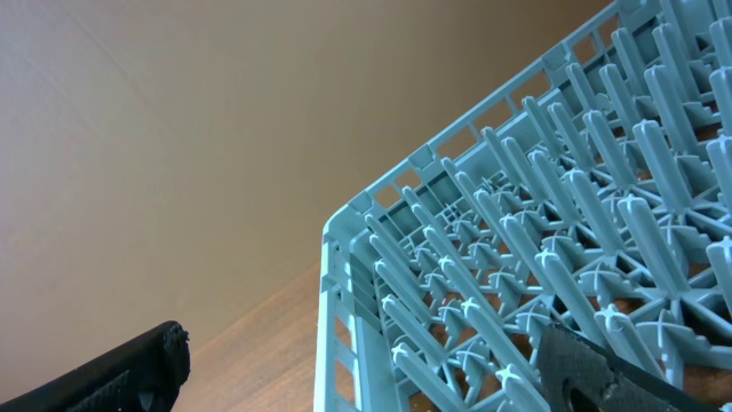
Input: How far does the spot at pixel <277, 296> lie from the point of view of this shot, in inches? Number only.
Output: 26.2
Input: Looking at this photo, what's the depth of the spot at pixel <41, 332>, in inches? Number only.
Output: 27.3
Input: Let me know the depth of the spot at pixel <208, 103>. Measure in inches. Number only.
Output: 22.0
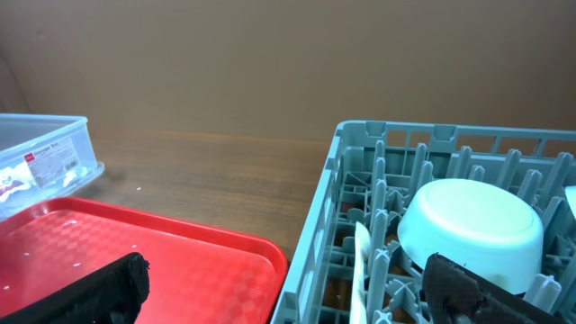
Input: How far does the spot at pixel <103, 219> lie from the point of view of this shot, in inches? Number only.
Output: 16.3
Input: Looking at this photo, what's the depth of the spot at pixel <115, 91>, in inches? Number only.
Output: 28.9
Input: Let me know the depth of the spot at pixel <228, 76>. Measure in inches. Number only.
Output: 24.8
